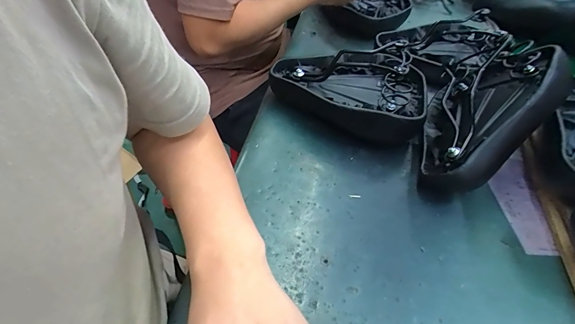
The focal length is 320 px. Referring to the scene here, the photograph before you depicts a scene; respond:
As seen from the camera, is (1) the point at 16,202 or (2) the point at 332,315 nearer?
(1) the point at 16,202

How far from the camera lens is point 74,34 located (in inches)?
6.65

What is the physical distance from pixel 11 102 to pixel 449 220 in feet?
1.521

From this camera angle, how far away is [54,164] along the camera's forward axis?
0.536ft

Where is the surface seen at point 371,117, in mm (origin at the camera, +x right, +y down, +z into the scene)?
(126, -68, 488)

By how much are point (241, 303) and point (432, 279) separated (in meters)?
0.260

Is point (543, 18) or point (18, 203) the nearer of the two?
point (18, 203)

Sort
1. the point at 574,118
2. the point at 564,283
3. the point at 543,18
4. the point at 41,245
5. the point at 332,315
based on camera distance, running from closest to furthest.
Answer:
1. the point at 41,245
2. the point at 332,315
3. the point at 564,283
4. the point at 574,118
5. the point at 543,18

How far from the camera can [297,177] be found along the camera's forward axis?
0.479 metres

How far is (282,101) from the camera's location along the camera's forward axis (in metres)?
0.568

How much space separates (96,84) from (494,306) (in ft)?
1.456

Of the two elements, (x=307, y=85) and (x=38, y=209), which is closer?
(x=38, y=209)

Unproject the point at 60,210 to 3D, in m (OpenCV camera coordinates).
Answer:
(-0.119, 0.025, 0.170)

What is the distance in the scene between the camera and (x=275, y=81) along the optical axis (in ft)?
1.860

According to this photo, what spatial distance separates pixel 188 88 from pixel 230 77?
599 millimetres

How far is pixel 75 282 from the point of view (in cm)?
18.7

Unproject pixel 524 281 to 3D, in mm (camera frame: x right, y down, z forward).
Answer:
(287, 145, 393)

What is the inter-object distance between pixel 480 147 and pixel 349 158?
178 millimetres

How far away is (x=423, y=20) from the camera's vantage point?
0.917 m

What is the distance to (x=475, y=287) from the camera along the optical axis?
38.2cm

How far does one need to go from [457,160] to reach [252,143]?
0.299 m

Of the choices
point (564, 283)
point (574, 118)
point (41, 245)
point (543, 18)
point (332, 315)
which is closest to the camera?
point (41, 245)

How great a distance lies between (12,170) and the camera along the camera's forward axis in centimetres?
14.5
